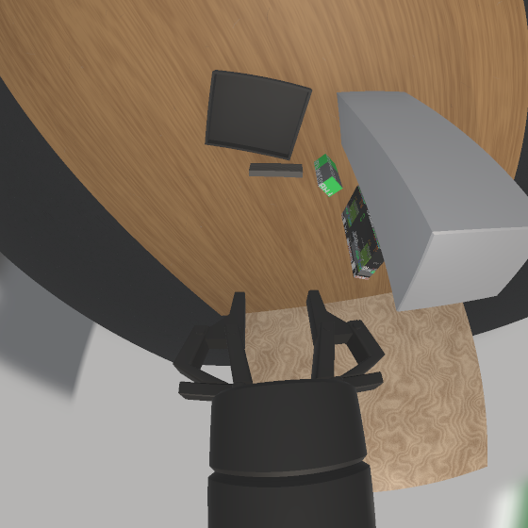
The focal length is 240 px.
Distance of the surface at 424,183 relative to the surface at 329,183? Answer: 15.0 cm.
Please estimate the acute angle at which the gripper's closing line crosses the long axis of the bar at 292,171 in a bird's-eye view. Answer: 2°.
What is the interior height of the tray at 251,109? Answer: 1.0 cm.
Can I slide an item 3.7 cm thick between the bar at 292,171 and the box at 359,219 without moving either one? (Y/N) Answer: Y.
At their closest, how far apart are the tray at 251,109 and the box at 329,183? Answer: 3.0 cm.
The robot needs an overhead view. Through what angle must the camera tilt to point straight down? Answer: 53°.
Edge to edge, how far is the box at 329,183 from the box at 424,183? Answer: 2.2 cm.
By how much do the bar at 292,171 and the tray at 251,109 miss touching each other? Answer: 1.1 cm.
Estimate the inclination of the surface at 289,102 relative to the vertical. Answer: 90°.
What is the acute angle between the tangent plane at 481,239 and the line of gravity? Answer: 90°.
